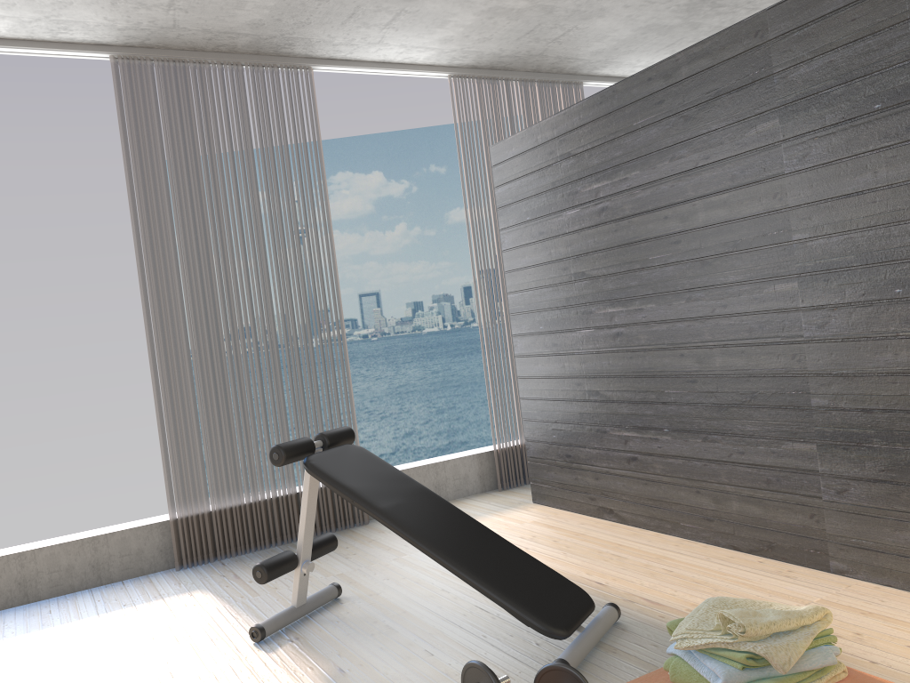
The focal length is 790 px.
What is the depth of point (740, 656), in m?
2.25
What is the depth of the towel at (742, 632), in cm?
226.8
